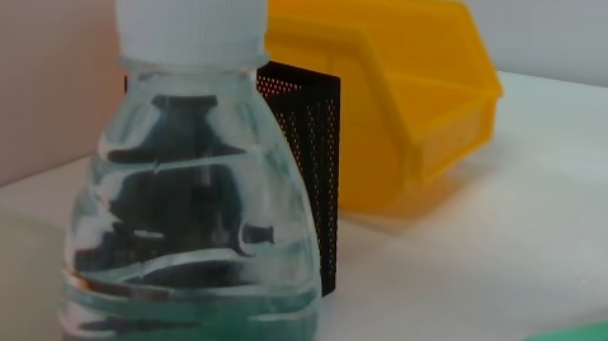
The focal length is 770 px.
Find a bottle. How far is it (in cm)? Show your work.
Location: (193, 249)
Opposite edges: (90, 171), (297, 171)
Size in pixels = 297 - 90 = 207 px
Actual size ≈ 4.5 cm
Distance = focal length · actual size / size in pixels = 770 · 4.5 / 207 = 16.7 cm
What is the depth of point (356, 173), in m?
0.462
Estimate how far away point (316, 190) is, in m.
0.359
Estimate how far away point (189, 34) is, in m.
0.156
